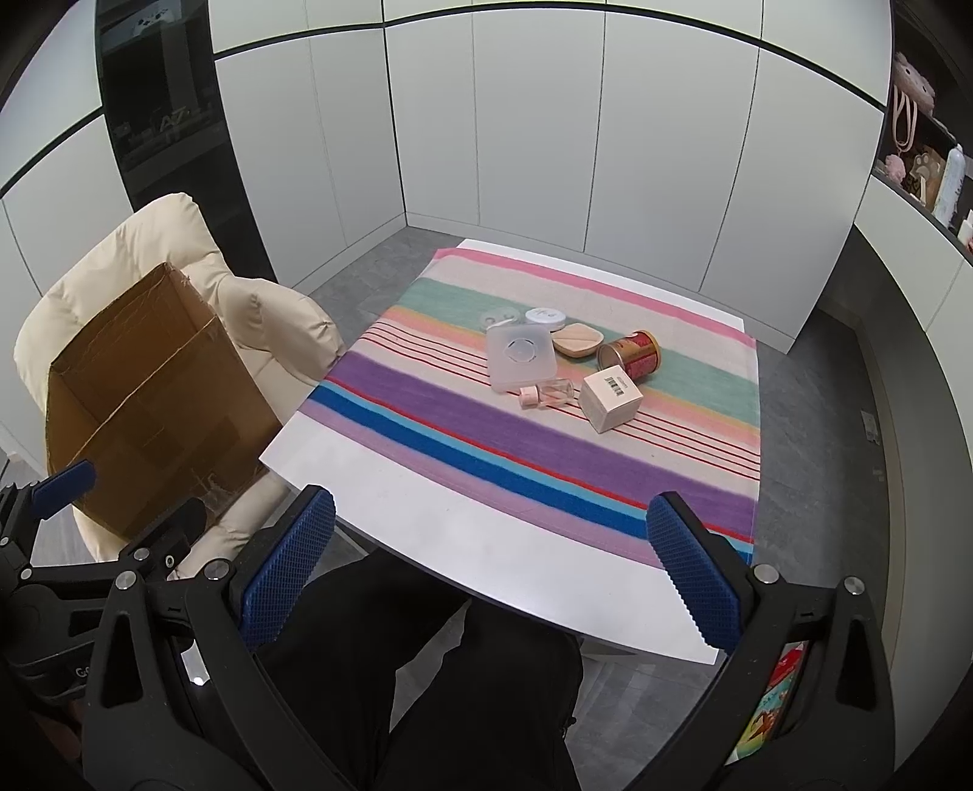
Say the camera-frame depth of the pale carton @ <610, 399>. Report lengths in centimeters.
About 37.9 centimeters

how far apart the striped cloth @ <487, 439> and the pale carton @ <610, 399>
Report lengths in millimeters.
About 138 millimeters

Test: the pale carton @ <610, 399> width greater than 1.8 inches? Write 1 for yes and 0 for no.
1

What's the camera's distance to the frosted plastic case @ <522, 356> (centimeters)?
About 43.8 centimeters

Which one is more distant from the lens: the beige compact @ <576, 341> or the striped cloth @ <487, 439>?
The beige compact

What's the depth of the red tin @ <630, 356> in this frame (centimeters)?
About 41.0 centimeters

